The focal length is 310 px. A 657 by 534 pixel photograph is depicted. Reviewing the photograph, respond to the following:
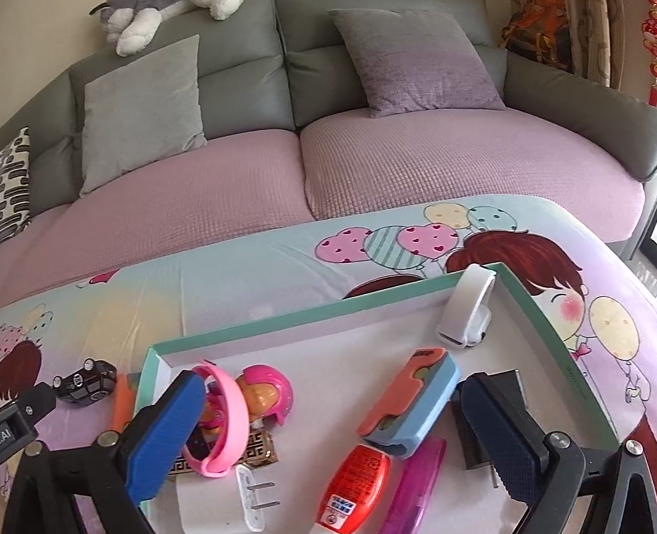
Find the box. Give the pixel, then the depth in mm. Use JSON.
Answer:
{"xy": [326, 314], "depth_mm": 222}

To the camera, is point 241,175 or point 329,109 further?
point 329,109

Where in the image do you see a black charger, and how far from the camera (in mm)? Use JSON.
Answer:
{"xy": [506, 383], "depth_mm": 149}

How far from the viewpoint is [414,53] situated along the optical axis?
64.0 cm

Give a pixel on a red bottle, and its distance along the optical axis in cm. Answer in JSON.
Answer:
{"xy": [350, 492], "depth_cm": 12.9}

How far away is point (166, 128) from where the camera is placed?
65.9 cm

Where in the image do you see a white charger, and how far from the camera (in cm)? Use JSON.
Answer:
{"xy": [219, 507], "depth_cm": 12.1}

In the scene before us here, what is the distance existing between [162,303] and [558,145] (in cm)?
76.2

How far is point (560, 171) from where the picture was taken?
431mm

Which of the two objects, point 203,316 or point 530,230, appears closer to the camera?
point 203,316

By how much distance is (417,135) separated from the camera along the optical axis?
1.767 feet

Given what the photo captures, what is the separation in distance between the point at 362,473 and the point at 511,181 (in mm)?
459

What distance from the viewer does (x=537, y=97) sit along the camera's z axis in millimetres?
690

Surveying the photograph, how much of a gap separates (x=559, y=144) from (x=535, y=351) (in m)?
0.580

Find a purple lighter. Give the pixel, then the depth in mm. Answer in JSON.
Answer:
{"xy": [409, 502], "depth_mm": 127}

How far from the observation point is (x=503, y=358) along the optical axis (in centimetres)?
19.1

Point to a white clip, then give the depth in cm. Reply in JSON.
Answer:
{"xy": [468, 309], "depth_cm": 18.4}

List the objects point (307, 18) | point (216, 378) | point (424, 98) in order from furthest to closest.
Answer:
point (307, 18), point (424, 98), point (216, 378)

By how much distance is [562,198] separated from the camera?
404 millimetres

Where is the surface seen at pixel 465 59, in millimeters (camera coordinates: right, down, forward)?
(376, -583, 659)

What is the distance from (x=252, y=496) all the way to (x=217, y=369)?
8.0 centimetres

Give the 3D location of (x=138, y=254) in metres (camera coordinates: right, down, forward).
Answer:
(-0.276, -0.021, 0.391)

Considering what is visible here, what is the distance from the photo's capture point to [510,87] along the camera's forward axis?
78.4 cm
